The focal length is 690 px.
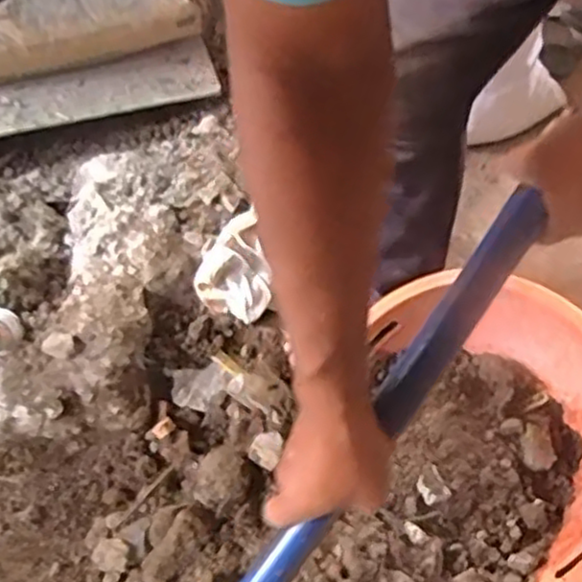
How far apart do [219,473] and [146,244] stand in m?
0.360

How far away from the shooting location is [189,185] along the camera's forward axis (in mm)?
1143

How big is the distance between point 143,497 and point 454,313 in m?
0.597

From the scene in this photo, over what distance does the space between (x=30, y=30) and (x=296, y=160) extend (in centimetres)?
95.6

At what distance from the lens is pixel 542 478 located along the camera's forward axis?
87.8 cm

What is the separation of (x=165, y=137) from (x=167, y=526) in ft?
2.201

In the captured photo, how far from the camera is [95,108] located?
1219 millimetres

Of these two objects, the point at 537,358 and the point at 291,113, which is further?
the point at 537,358

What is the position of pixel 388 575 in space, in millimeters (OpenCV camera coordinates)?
(115, 325, 777)

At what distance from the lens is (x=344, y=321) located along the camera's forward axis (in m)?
0.424

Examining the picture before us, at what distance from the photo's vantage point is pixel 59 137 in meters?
1.289

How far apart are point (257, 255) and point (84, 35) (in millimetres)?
468

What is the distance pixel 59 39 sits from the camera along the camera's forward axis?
1.168 metres

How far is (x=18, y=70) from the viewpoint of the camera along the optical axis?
118.9 centimetres

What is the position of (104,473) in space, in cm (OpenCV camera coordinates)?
(-24.2, 24.4, 96.4)

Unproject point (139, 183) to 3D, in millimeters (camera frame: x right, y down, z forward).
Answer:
(-233, -170, 1144)

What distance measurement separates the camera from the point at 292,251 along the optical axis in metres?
0.397

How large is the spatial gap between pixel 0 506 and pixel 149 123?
67.3 centimetres

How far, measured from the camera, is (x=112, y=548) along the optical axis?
2.920 ft

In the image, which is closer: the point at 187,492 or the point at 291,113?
the point at 291,113
